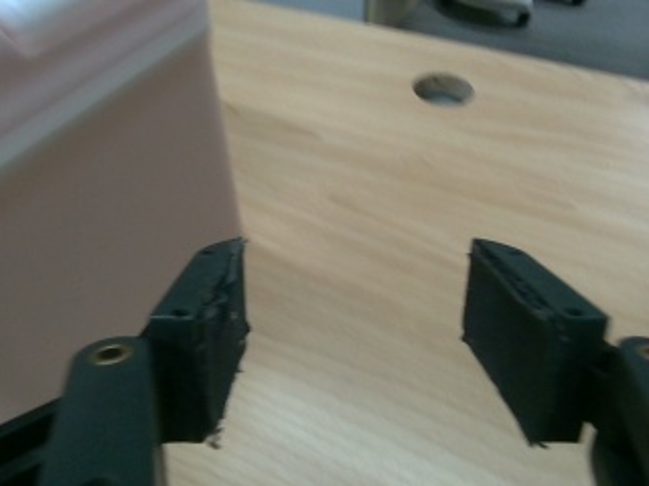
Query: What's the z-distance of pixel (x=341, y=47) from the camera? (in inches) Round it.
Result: about 16 in
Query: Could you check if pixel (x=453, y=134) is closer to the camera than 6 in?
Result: no
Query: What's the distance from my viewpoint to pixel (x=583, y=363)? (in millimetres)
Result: about 70 mm
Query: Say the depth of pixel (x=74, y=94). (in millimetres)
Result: about 138 mm
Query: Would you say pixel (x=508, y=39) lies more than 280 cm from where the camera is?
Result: no
